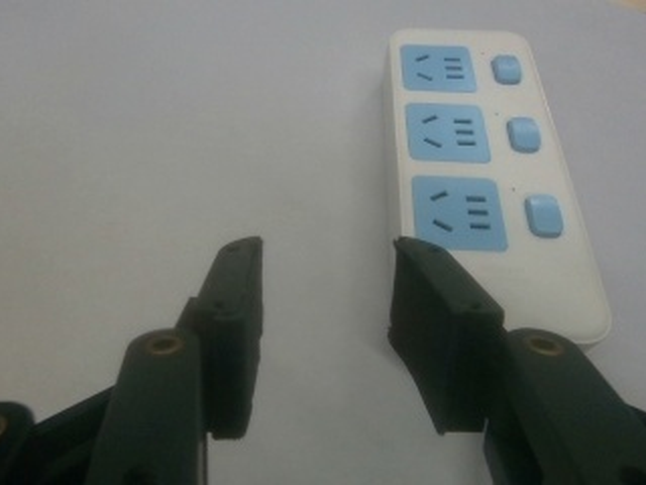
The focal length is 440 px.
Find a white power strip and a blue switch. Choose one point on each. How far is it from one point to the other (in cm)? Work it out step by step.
White power strip: at (481, 197), depth ≈ 17.2 cm
Blue switch: at (542, 205), depth ≈ 16.8 cm
Gap in the image plane ≈ 2.2 cm
Depth gap = 17.2 - 16.8 = 0.4 cm
Straight-line distance = √(gap in the image plane² + depth gap²) = √(2.2² + 0.4²) = 2.2 cm
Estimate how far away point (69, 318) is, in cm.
18.2
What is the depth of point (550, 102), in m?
0.239
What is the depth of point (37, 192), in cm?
21.4
